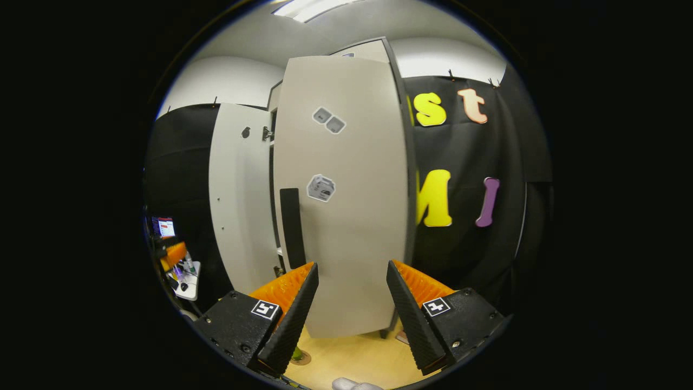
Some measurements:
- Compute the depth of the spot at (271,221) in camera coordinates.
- 22.6 in
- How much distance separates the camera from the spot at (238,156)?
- 16.9 in
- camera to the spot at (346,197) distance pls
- 13.6 in
